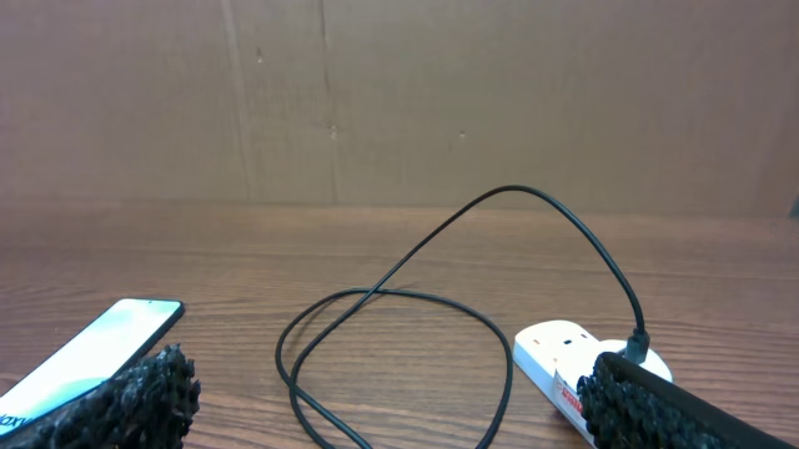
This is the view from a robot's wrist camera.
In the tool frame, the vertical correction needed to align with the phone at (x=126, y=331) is 7.0 in down.
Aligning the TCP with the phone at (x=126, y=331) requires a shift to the left.
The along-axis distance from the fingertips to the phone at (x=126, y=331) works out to 8.9 in.
